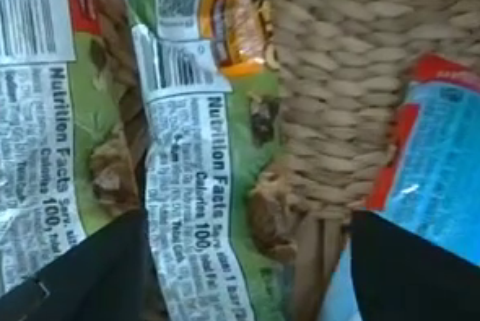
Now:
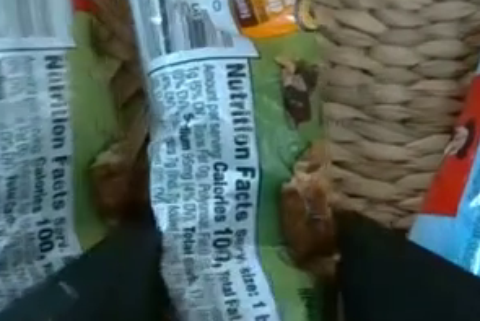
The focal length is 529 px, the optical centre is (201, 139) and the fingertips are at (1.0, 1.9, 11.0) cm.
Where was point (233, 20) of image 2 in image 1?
[214, 61]
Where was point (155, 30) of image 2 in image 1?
[154, 69]
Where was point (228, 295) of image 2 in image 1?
[208, 271]
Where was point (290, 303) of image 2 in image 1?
[254, 278]
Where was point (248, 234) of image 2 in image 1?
[223, 228]
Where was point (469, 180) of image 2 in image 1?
[393, 182]
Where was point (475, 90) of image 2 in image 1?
[403, 116]
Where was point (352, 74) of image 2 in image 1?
[311, 101]
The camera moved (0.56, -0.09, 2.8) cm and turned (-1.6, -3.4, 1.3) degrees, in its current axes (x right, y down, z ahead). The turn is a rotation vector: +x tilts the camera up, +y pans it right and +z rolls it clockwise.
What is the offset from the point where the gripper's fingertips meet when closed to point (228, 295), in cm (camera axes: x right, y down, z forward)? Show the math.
In image 1: (208, 271)
Lens distortion: small
With the camera's turn undone = (208, 271) rotated by (1.6, 3.4, -1.3) degrees = (242, 255)
Disparity in y = 255 - 295 = -40 px
Pixels from centre = 255 - 139 = 116 px
Depth = (focal length × move down - pixels from centre × move ahead) / disparity = (529 × (-0.09) - 116 × 2.8) / (-40) = (-47.61 - 324.8) / (-40) = -372.41 / (-40) = 9.3 cm
Right of the camera = (x - centre x) × depth / focal length = (228 - 201) × 9.3 / 529 = 0.5 cm
Down from the camera = (y - centre y) × depth / focal length = (295 - 139) × 9.3 / 529 = 2.7 cm
Offset = (right, down, depth) - fingertips = (0.5, 2.7, 9.3) - (1.0, 1.9, 11.0) = (-0.5, 0.8, -1.7) cm
Is that point where the fingertips would close? yes
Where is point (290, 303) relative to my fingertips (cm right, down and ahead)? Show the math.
In image 1: (254, 278)
Lens distortion: small
With the camera's turn undone = (254, 278) rotated by (1.6, 3.4, -1.3) degrees = (288, 262)
Disparity in y = 262 - 303 = -41 px
Pixels from centre = 262 - 139 = 123 px
Depth = (focal length × move down - pixels from centre × move ahead) / disparity = (529 × (-0.09) - 123 × 2.8) / (-41) = (-47.61 - 344.4) / (-41) = -392.01 / (-41) = 9.6 cm
Right of the camera = (x - centre x) × depth / focal length = (290 - 201) × 9.6 / 529 = 1.6 cm
Down from the camera = (y - centre y) × depth / focal length = (303 - 139) × 9.6 / 529 = 3.0 cm
Offset = (right, down, depth) - fingertips = (1.6, 3.0, 9.6) - (1.0, 1.9, 11.0) = (0.6, 1.1, -1.4) cm
Is that point where the fingertips would close? yes
